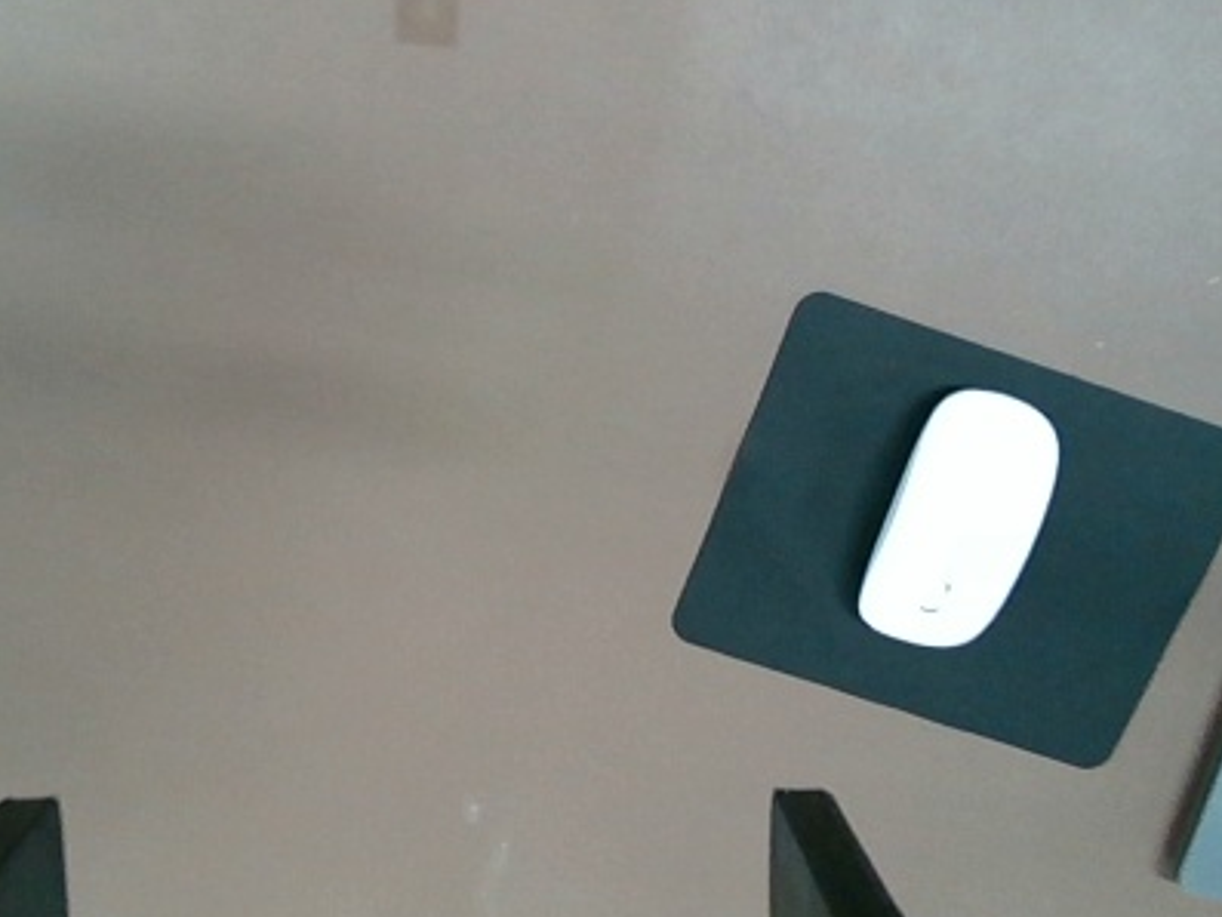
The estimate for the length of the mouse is 11 cm.
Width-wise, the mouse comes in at 6 cm.
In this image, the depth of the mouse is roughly 47 cm.
